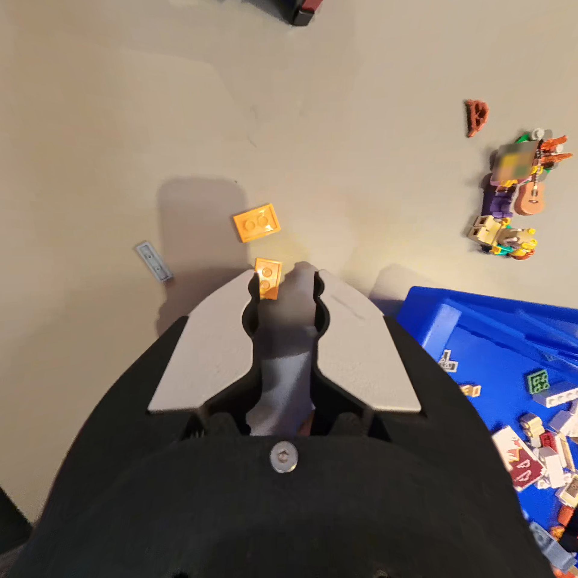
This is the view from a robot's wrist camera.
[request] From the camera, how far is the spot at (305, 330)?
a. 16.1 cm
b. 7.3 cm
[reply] a.
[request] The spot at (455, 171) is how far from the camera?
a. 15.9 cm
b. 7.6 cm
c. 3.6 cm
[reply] a.
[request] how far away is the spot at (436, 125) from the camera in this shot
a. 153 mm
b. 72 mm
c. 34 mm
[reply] a.
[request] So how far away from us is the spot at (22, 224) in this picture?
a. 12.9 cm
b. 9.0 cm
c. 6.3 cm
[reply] a.
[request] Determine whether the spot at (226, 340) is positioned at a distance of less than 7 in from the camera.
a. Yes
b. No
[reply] a.
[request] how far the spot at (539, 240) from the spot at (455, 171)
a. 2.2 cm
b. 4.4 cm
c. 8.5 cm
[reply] c.
